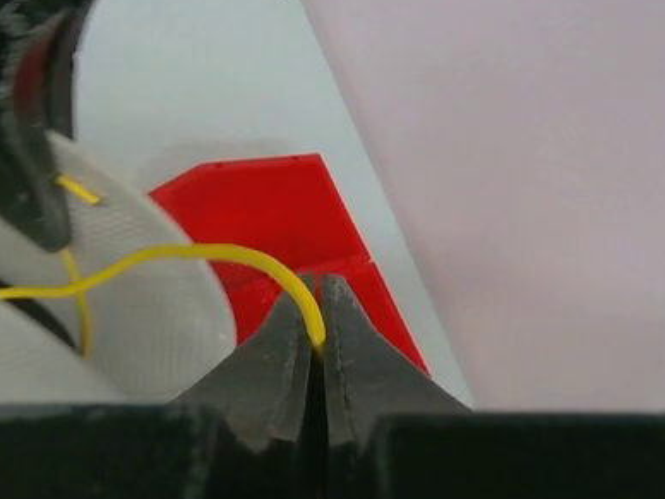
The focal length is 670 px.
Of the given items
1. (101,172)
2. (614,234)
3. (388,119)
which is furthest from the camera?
(388,119)

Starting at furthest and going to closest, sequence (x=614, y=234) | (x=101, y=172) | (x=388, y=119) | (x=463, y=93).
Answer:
1. (x=388, y=119)
2. (x=463, y=93)
3. (x=614, y=234)
4. (x=101, y=172)

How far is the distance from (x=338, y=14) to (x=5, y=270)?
695 mm

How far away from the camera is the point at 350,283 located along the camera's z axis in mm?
617

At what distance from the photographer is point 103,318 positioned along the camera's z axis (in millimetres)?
283

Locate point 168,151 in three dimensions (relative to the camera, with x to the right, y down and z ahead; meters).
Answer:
(-0.161, -0.096, 0.653)

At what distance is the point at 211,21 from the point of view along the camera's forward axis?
78.3cm

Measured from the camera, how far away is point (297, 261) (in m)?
0.68

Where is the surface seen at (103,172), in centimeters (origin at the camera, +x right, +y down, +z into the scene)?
(-8.3, -2.8, 24.1)

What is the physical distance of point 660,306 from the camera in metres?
0.60

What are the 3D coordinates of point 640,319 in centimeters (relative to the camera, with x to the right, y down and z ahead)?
(28.1, 6.4, 61.7)

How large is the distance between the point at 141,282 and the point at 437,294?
551mm

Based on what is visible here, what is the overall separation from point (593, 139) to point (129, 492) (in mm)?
665

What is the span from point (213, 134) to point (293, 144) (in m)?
0.10

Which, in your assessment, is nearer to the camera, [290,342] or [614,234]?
[290,342]

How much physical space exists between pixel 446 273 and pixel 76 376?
1.956 feet

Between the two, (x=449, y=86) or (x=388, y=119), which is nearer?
(x=449, y=86)

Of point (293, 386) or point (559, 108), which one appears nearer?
point (293, 386)

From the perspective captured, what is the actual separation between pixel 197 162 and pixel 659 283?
0.45 metres

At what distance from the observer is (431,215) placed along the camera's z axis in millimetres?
787

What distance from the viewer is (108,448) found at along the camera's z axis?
0.111ft

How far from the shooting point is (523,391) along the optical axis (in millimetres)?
711

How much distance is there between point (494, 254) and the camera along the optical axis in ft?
2.38
